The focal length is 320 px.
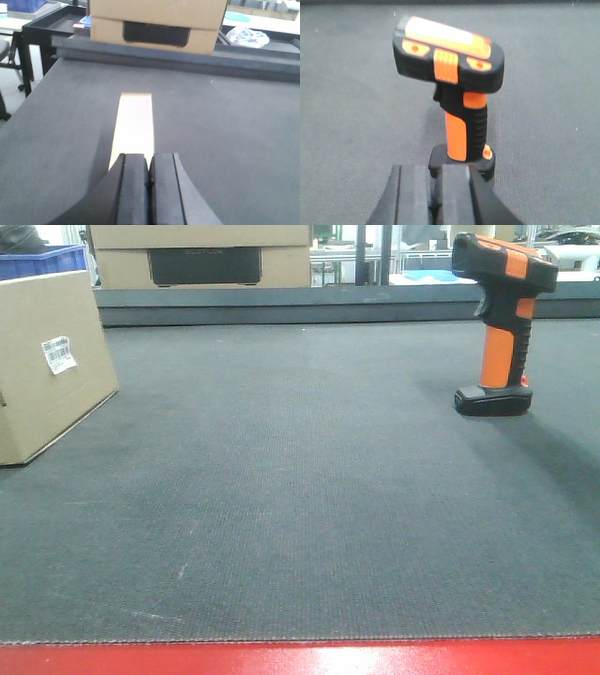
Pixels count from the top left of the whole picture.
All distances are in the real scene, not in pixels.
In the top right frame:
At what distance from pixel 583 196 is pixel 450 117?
0.555ft

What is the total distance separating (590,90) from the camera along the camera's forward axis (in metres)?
0.508

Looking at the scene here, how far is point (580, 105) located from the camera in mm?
479

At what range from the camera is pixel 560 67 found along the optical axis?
566 mm

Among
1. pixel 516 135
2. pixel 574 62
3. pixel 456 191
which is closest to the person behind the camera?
pixel 456 191

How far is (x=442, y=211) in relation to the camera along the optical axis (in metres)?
0.089

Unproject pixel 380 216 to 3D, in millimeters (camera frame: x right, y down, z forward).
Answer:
(-19, 29, 88)

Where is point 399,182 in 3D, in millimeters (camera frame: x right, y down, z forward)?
(-16, 22, 101)

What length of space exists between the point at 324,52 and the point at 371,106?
23.3 cm

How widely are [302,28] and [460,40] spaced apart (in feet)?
1.959

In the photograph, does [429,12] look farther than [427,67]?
Yes

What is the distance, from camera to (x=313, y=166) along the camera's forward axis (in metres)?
0.399

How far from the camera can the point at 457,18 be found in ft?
2.469

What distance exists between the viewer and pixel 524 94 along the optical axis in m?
0.508

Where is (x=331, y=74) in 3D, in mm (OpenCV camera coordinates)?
(-218, -70, 573)

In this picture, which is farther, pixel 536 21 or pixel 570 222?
pixel 536 21

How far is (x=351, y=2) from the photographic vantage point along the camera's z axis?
2.781 feet

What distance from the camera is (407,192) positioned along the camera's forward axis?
0.096m

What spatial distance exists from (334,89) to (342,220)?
26.1cm

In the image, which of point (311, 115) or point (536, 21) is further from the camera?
point (536, 21)

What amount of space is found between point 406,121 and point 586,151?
0.241m

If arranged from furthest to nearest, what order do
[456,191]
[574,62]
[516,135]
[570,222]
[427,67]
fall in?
[574,62] > [516,135] > [570,222] > [427,67] > [456,191]

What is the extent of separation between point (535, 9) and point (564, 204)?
1.811 ft
